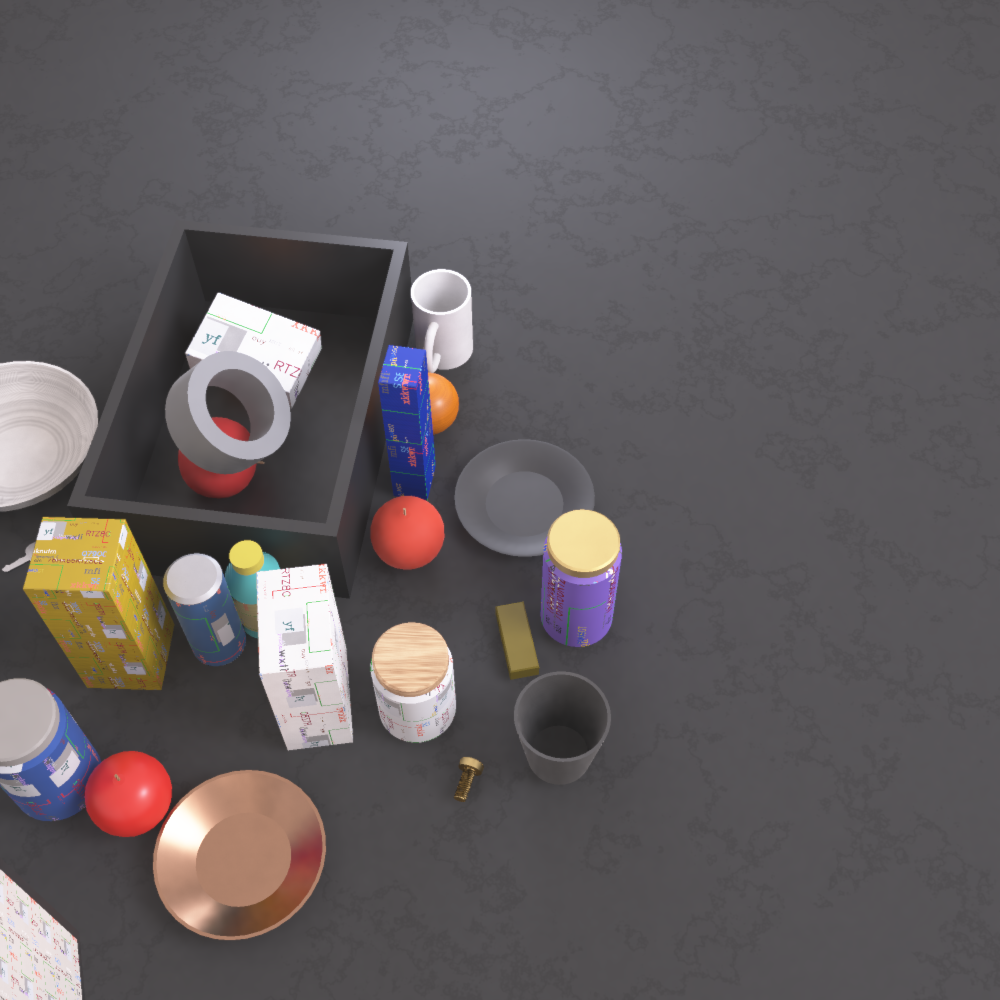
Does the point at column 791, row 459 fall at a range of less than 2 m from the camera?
Yes.

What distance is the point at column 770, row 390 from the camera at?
1.44 m, roughly.

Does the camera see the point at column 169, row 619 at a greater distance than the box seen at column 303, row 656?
Yes.

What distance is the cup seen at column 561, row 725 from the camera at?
Somewhere near 1.21 m.

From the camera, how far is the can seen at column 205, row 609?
About 1.16 m.

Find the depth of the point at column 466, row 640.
It's roughly 1.27 m from the lens.

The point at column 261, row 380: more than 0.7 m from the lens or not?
Yes.

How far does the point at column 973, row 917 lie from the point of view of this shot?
The point at column 973, row 917 sits about 1.12 m away.

